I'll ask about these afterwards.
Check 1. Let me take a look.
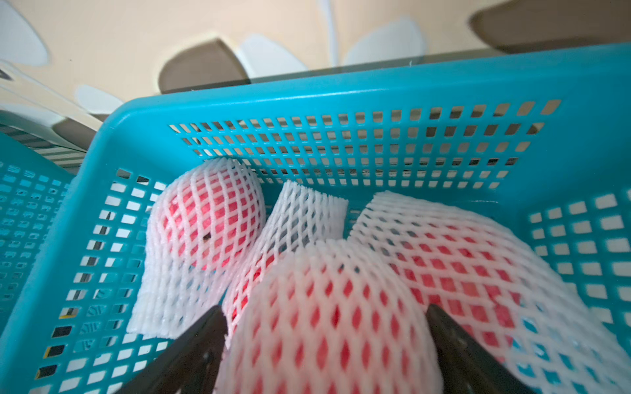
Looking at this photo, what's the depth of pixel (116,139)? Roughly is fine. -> roughly 17 cm
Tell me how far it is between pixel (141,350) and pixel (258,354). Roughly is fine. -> roughly 20 cm
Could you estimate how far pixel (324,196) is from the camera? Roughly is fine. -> roughly 16 cm
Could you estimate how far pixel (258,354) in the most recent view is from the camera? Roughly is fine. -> roughly 7 cm
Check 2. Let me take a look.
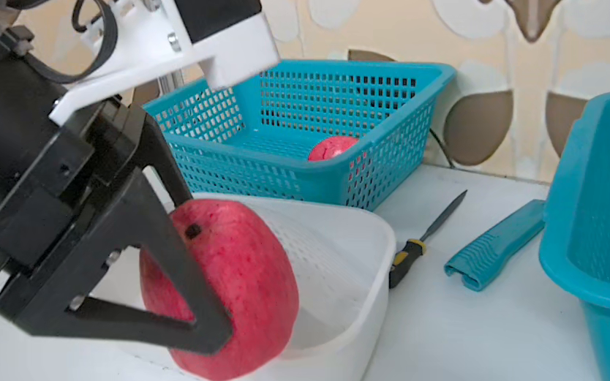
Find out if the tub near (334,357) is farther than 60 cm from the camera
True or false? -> false
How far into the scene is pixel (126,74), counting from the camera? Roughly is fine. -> roughly 16 cm
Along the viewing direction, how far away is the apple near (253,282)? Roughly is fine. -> roughly 22 cm
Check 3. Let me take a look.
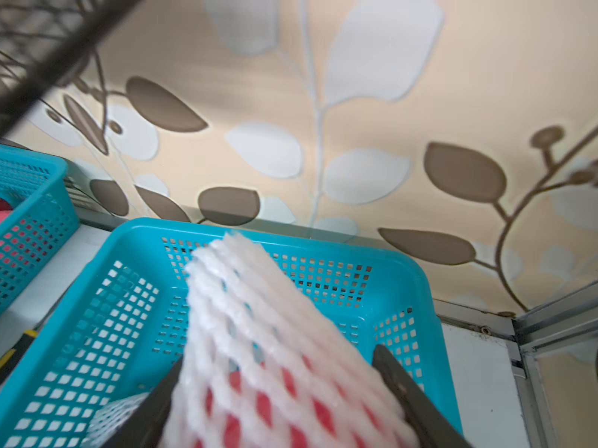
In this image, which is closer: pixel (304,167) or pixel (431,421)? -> pixel (431,421)
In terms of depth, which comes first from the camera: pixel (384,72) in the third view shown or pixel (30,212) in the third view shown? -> pixel (384,72) in the third view shown
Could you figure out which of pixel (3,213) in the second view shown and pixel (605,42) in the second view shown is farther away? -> pixel (605,42) in the second view shown
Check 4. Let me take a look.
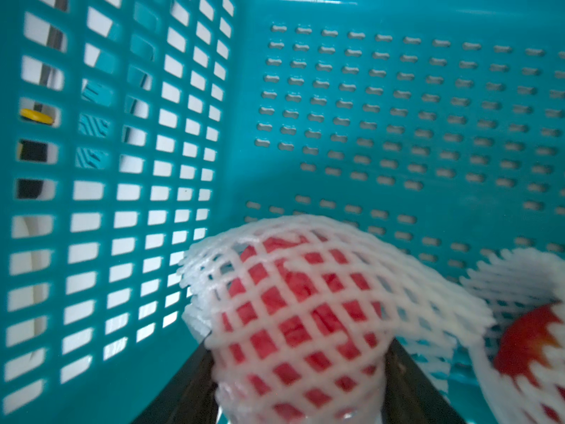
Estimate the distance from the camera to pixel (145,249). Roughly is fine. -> roughly 11 cm
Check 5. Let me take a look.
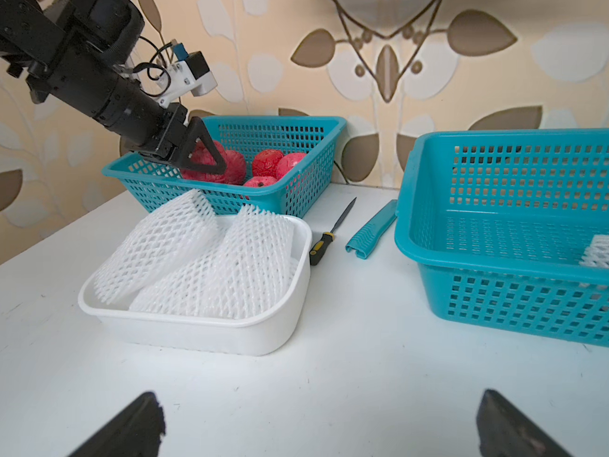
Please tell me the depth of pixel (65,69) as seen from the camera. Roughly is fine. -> roughly 33 cm
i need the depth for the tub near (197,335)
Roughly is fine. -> roughly 31 cm
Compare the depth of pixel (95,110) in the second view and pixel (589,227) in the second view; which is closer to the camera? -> pixel (95,110) in the second view
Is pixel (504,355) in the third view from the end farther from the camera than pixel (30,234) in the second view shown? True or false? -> true
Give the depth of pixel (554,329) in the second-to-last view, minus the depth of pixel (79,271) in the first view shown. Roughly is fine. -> -8 cm
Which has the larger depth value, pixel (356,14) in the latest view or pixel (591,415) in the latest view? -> pixel (356,14) in the latest view
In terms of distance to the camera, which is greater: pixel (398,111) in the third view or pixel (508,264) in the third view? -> pixel (508,264) in the third view
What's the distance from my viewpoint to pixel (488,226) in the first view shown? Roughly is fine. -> roughly 12 cm
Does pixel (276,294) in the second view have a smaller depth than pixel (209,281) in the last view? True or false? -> true
